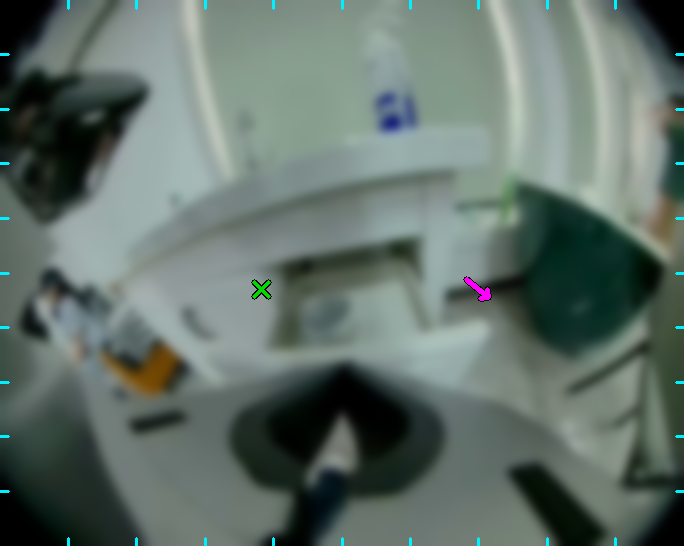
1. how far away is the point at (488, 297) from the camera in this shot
87.7 cm.
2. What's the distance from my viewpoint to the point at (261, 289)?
33.3 cm.
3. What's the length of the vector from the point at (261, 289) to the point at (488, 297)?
120.3 cm.
